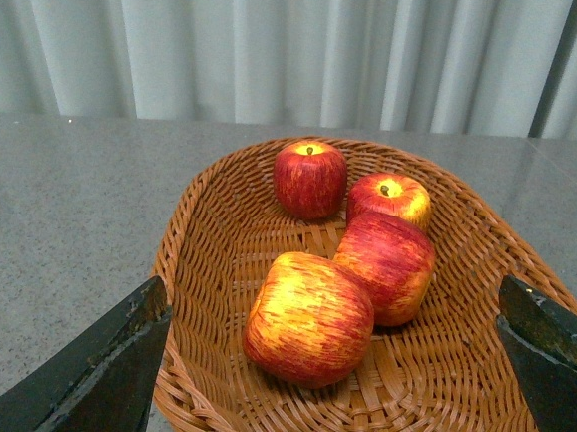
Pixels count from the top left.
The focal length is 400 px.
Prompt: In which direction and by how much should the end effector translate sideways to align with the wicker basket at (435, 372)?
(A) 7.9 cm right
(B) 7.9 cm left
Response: (A) 7.9 cm right

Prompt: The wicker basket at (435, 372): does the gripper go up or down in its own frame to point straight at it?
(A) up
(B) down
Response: (B) down

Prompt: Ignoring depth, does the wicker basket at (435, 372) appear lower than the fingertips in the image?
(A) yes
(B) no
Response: (A) yes

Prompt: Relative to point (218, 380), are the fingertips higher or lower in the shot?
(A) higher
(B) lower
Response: (A) higher

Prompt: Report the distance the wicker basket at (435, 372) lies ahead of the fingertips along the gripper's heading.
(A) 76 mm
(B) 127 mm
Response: (A) 76 mm

